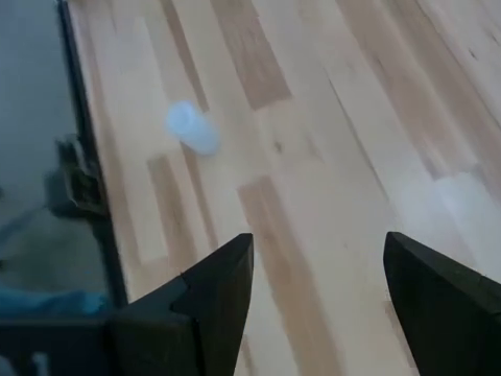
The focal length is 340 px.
Q1. How far to go forward till I'm level with the lone bottle located at column 191, row 124?
(A) 6.0 in
(B) 12.2 in
(C) 8.5 in
A1. (C)

Q2. Horizontal and vertical move so the jaws point at the lone bottle located at column 191, row 124?
(A) 3.9 in to the right / 0.1 in up
(B) 3.9 in to the left / 0.1 in up
A2. (B)

